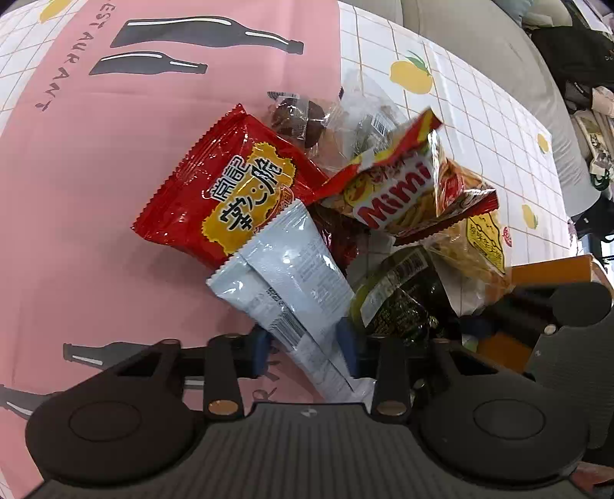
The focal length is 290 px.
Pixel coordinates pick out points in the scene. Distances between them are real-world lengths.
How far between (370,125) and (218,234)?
0.377 ft

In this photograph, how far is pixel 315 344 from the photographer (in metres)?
0.138

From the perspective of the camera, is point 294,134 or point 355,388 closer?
point 355,388

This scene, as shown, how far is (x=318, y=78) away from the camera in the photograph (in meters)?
0.209

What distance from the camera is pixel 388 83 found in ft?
0.774

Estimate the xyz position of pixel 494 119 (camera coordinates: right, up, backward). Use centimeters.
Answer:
(25.2, 18.8, -30.1)

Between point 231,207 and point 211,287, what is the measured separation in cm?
4.4

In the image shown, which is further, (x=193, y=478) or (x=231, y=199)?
(x=231, y=199)

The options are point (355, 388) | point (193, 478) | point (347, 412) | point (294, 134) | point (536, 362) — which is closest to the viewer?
point (193, 478)

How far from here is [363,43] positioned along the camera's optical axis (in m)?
0.236

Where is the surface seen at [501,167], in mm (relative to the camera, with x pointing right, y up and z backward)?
(237, 111, -285)

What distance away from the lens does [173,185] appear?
0.135m

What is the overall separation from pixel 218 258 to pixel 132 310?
0.225 feet

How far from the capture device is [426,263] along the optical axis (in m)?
0.190

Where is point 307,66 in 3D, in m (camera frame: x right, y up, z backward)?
(-0.002, 0.163, -0.207)

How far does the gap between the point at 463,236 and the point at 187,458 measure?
21.4cm

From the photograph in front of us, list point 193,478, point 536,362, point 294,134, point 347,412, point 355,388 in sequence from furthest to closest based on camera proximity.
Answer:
point 294,134
point 355,388
point 536,362
point 347,412
point 193,478

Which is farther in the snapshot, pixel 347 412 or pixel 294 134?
pixel 294 134

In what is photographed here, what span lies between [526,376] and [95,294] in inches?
9.40

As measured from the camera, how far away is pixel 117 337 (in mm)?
140

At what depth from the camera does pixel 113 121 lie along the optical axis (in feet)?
0.491

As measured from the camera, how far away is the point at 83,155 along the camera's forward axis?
14.1 cm
